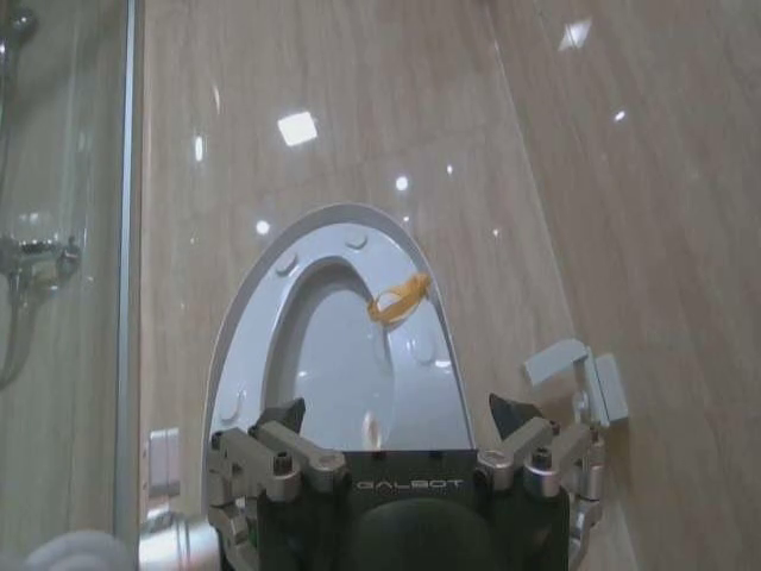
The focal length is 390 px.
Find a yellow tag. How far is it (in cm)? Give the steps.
Pixel: (408, 294)
Edge pixels: (370, 318), (430, 284)
Span in the image = √((430 − 370)² + (318 − 284)²) = 69 px
True span ≈ 9.6 cm
Distance from the camera = focal length × true span / span in the image = 390 × 9.6 / 69 = 54.3 cm
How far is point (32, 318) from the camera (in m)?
1.02
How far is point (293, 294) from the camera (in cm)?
66.6
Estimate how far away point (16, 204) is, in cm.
109.8
